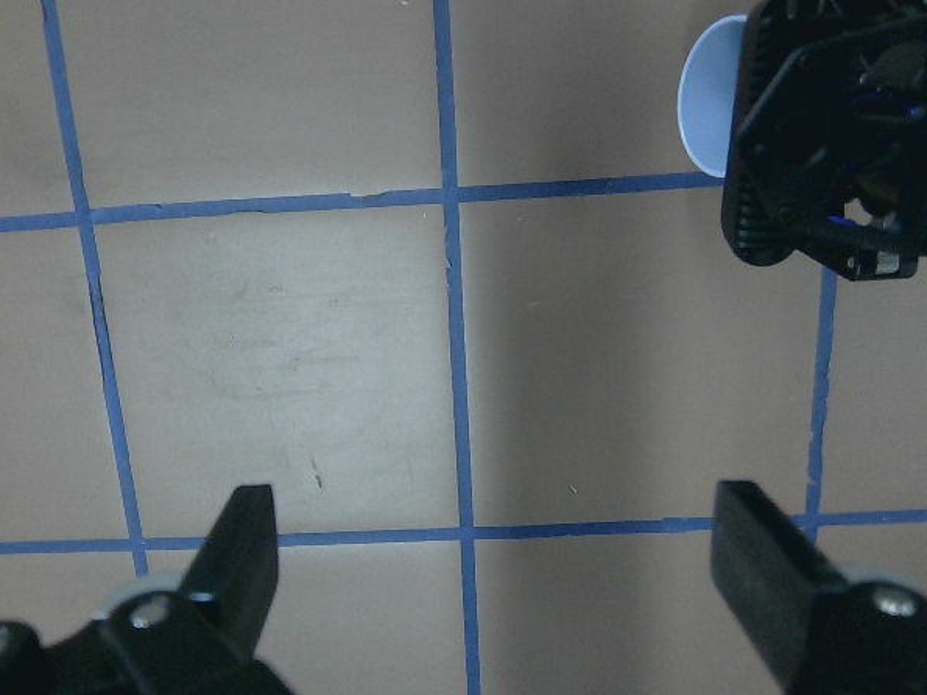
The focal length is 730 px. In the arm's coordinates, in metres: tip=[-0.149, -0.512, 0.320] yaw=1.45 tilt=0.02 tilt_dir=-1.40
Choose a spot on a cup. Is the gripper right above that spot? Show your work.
Cup: at (706, 88)
Where the gripper would land: (479, 273)
Error right in the picture ≈ 0.122 m
Error up in the picture ≈ 0.108 m
Picture right, in the arm's axes = (cos(yaw), sin(yaw)) = (cos(1.45), sin(1.45)) = (0.121, 0.993)
Picture up, in the arm's axes = (-sin(yaw), cos(yaw)) = (-0.993, 0.121)
Move = error right × picture right + error up × picture up = 0.122 × (0.121, 0.993) + 0.108 × (-0.993, 0.121) = (-0.092, 0.134) m
Target = tip + move = (-0.149, -0.512) + (-0.092, 0.134) = (-0.241, -0.378) m
Length of the move = √((-0.092)² + 0.134²) = 0.163 m
Lined up (within 0.02 m)? 0.163 ≥ 0.02, so no
